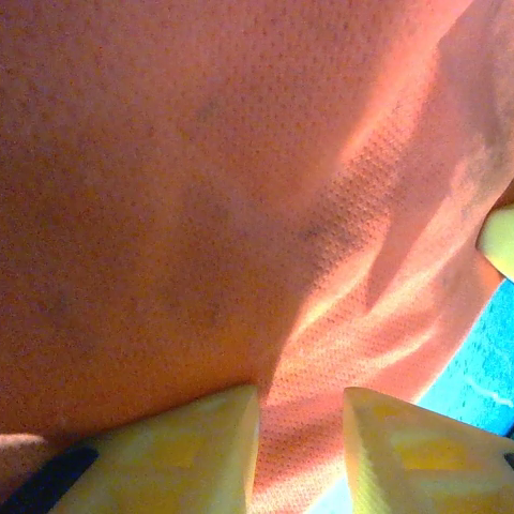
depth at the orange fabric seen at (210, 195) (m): 0.07
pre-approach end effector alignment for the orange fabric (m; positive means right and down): -0.02, -0.05
